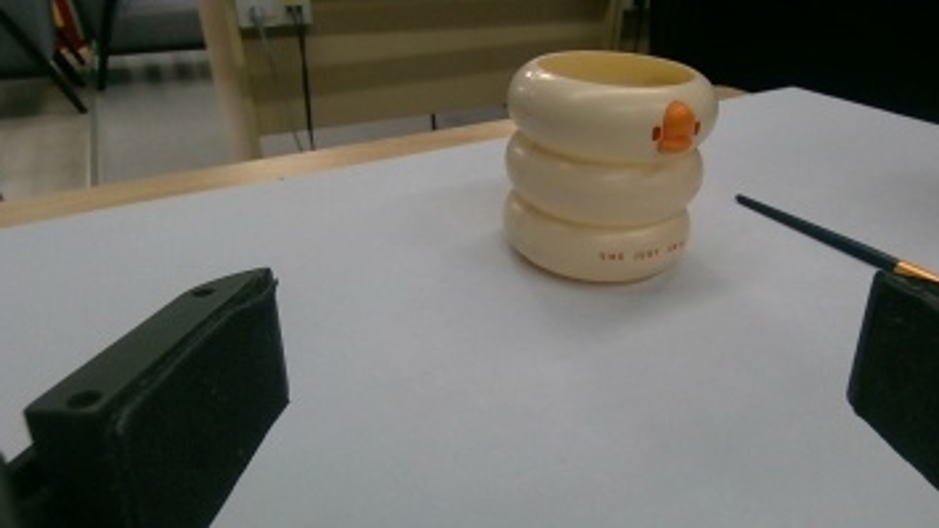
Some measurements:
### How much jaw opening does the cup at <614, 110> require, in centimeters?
10cm.

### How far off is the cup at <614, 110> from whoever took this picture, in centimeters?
25cm.

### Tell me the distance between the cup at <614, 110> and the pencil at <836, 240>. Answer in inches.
8in.

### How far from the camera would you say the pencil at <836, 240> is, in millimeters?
353mm.

